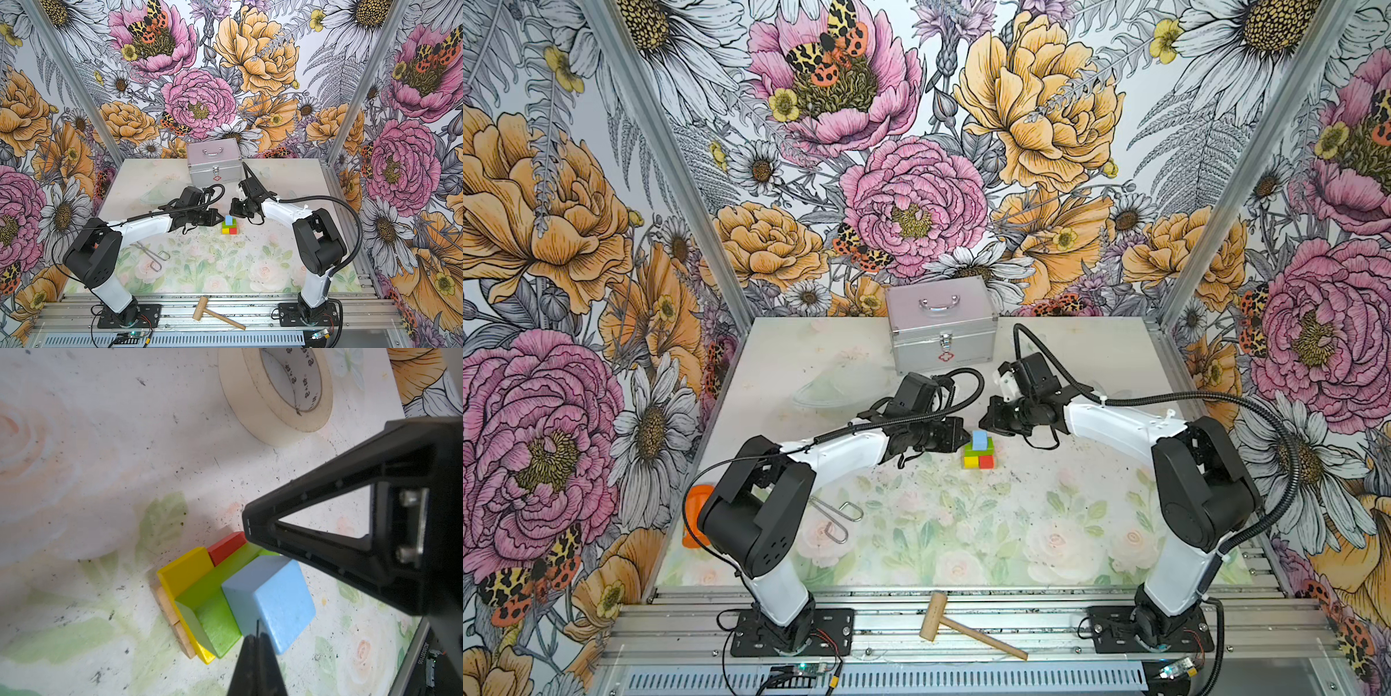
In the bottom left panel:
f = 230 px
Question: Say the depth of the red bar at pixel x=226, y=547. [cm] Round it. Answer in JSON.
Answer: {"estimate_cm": 16}

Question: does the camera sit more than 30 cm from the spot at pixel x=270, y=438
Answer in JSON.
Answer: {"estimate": false}

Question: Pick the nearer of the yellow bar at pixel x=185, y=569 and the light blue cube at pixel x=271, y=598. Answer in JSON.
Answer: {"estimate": "light blue cube"}

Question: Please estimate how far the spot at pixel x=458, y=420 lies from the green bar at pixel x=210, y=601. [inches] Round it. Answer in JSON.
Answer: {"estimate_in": 5}

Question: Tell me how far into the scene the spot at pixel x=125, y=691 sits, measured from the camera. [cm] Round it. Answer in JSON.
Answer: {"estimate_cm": 15}

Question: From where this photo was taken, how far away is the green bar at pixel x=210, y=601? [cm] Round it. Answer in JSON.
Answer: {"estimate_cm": 12}

